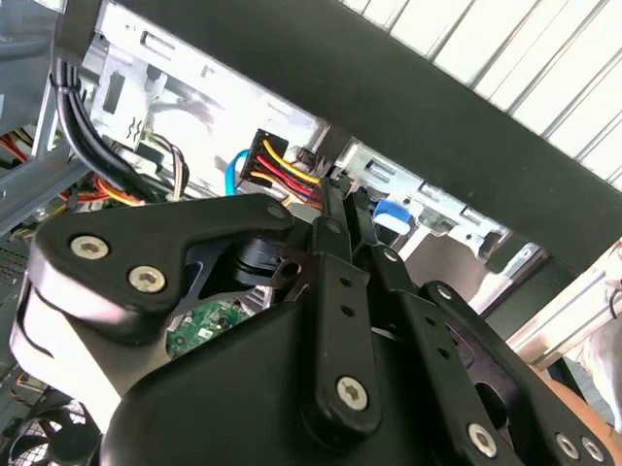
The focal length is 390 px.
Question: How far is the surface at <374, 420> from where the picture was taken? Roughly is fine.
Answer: 62 mm

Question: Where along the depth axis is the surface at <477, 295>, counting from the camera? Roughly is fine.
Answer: 187 mm

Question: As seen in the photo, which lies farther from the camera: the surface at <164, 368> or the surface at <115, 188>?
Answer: the surface at <115, 188>

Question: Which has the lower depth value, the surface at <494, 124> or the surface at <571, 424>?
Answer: the surface at <571, 424>

